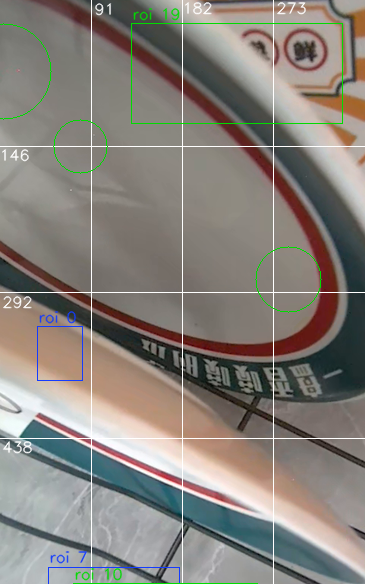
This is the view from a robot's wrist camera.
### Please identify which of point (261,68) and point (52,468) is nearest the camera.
Point (261,68) sits closer.

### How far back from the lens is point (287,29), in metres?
Roughly 0.145 m from the viewpoint.

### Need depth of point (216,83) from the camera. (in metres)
I'd estimate 0.079 m.

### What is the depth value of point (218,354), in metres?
Depth: 0.177 m.

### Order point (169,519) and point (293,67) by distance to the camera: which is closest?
Looks like point (293,67).

